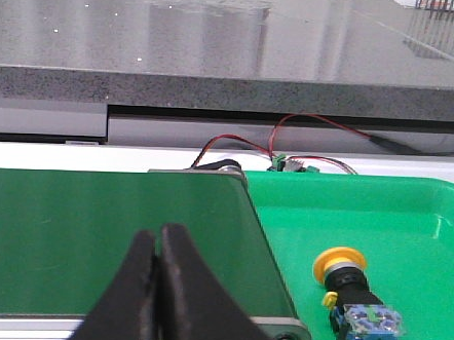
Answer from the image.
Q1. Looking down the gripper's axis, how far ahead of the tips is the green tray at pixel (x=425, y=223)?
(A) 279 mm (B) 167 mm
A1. (A)

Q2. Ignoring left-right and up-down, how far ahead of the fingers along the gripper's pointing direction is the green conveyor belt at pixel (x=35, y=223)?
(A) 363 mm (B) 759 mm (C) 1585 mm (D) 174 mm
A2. (D)

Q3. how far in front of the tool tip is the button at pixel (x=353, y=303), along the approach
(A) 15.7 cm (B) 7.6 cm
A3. (A)

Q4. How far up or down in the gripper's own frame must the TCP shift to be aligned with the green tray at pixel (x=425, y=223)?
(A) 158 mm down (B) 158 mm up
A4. (A)

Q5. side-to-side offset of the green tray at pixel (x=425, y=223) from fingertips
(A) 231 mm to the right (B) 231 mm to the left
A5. (A)

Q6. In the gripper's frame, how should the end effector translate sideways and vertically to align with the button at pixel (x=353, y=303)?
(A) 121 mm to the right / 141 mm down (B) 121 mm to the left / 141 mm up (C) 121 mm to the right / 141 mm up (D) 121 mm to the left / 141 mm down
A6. (A)

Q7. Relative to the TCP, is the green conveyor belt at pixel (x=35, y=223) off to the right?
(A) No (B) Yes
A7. (A)

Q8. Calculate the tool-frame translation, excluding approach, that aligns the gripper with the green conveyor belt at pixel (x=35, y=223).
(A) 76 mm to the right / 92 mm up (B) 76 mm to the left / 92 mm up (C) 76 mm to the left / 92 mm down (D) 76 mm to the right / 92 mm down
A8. (C)

